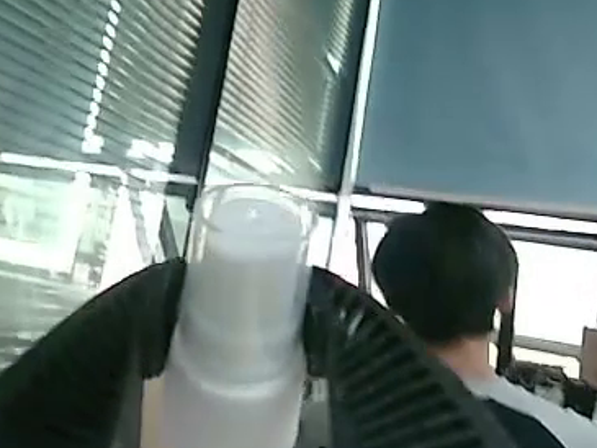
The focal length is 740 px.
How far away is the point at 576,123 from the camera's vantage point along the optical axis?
1.65 metres

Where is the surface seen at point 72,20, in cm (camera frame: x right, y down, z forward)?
(-32.0, -28.8, 101.5)

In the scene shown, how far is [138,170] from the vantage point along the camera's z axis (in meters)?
1.18

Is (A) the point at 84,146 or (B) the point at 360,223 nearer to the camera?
(A) the point at 84,146

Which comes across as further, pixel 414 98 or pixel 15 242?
pixel 414 98

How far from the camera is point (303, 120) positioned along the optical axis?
62.87 inches

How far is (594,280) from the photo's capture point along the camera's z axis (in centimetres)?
188.9

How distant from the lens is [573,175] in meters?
1.65

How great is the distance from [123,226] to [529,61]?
1032 mm

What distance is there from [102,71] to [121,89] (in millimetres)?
51

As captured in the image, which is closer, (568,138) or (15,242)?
(15,242)

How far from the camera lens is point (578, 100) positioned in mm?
1650

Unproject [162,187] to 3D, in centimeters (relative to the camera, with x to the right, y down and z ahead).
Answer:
(-22.9, -6.2, 123.2)

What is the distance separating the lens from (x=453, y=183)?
1.74 meters

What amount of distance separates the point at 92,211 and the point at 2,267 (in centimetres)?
17.0

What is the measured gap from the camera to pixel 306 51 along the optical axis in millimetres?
1572

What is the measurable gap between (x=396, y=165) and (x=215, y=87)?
2.045 ft

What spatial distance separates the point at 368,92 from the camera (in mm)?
1818

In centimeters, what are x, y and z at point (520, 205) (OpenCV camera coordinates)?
(49.9, -4.4, 168.1)

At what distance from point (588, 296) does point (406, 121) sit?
0.63 m

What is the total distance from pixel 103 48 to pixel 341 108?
0.77 m
